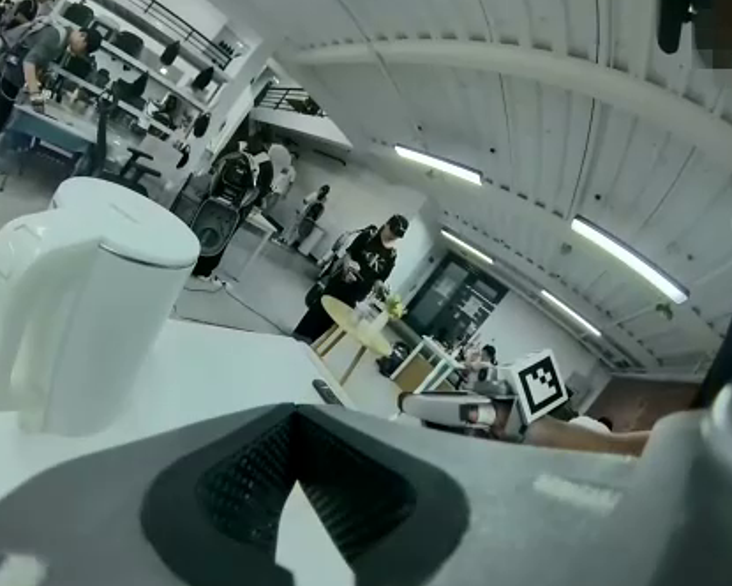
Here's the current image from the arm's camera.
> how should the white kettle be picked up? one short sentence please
grip it firmly by its handle and keep it upright so nothing spills.
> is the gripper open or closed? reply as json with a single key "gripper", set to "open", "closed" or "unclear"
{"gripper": "unclear"}
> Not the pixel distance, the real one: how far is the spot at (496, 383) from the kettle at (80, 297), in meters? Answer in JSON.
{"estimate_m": 0.428}
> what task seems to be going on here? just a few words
maybe handling a kettle on a table
